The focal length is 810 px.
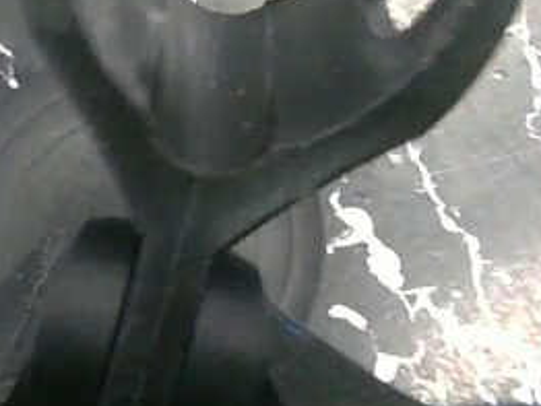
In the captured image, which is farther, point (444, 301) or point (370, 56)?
point (444, 301)

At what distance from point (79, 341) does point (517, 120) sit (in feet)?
0.628

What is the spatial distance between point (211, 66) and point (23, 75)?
16.9 cm

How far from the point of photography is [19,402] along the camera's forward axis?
0.081 m

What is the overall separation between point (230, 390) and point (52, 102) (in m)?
0.182

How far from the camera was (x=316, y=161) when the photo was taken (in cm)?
8.8

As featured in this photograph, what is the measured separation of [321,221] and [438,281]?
0.132ft

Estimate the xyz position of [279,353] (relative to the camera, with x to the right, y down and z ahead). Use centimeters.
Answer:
(0.1, 1.7, 9.5)

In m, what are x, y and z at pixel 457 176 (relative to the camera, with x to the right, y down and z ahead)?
(0.056, -0.009, 0.259)

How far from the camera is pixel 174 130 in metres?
0.091

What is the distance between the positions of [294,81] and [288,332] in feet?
0.102

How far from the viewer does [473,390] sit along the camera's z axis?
0.265 metres

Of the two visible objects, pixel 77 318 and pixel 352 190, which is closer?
pixel 77 318

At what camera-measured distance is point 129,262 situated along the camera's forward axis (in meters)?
0.101

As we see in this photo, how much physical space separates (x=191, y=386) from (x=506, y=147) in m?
0.182

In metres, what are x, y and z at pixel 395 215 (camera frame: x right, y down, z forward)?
(0.038, 0.004, 0.260)

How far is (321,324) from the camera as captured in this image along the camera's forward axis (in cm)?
26.3

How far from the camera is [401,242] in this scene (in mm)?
261

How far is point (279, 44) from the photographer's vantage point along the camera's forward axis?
0.104 meters

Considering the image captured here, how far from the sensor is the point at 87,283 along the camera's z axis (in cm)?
10.0

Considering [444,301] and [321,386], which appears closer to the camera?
[321,386]
